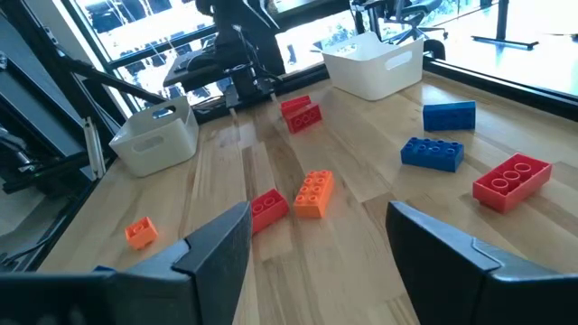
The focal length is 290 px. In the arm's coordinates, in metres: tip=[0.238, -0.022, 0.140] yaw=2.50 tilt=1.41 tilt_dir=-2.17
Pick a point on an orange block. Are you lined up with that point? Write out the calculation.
Orange block: pixel (314, 193)
Going straight down, the gripper lands: below the picture
Gap right in the picture ≈ -0.027 m
Gap up in the picture ≈ 0.197 m
Picture right, in the arm's axes = (cos(yaw), sin(yaw)) = (cos(2.50), sin(2.50)) = (-0.801, 0.598)
Picture up, in the arm's axes = (-sin(yaw), cos(yaw)) = (-0.598, -0.801)
Move = gap right * picture right + gap up * picture up = -0.027 * (-0.801, 0.598) + 0.197 * (-0.598, -0.801) = (-0.096, -0.174) m
Goal = tip + move = (0.238, -0.022) + (-0.096, -0.174) = (0.142, -0.196) m
Distance to move = sqrt((-0.096)^2 + (-0.174)^2) = 0.199 m
Lined up (within 0.02 m)? 0.199 >= 0.02, so no
